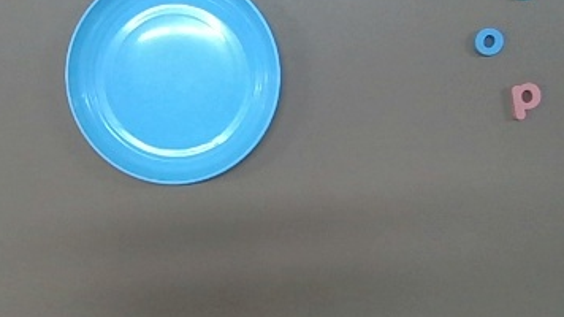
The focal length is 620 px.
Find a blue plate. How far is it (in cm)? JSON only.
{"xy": [175, 76], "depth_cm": 57.7}
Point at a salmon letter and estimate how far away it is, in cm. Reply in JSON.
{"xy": [526, 97], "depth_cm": 56.2}
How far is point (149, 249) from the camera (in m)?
0.60
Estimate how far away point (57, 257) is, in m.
0.61
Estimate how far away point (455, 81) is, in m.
0.57
